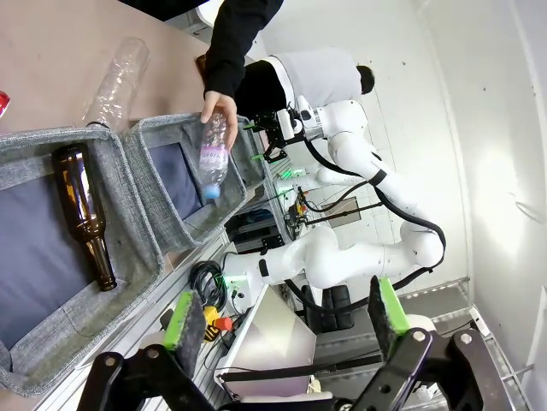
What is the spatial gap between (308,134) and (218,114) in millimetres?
297

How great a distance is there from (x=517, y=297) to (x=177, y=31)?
3.182 metres

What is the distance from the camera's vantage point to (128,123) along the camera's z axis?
518mm

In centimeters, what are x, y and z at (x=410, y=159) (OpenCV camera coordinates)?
(153.1, -56.2, 320.4)

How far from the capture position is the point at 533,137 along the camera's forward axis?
1531 millimetres

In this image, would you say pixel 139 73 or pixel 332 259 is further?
pixel 332 259

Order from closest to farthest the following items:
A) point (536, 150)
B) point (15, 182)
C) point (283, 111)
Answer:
1. point (15, 182)
2. point (283, 111)
3. point (536, 150)

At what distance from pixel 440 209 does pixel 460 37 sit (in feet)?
6.442

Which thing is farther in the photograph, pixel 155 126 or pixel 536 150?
pixel 536 150

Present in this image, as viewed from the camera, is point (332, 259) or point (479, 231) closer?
point (332, 259)

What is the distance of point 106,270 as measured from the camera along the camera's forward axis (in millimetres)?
362

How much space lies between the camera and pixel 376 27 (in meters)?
2.829

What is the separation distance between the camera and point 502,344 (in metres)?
2.484

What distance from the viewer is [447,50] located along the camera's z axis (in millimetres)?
2432

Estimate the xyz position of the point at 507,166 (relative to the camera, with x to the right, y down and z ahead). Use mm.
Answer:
(1929, -359, 2028)

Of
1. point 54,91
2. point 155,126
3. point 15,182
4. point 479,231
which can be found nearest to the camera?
point 15,182

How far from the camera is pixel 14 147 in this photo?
0.226 m

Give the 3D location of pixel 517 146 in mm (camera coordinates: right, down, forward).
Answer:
(1845, -478, 1792)

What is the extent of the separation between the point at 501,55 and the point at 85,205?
8.187 feet

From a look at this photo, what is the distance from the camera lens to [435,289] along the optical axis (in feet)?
11.735

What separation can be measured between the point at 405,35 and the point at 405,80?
523 mm

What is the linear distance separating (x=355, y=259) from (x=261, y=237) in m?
1.276

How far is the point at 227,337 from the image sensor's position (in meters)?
0.935
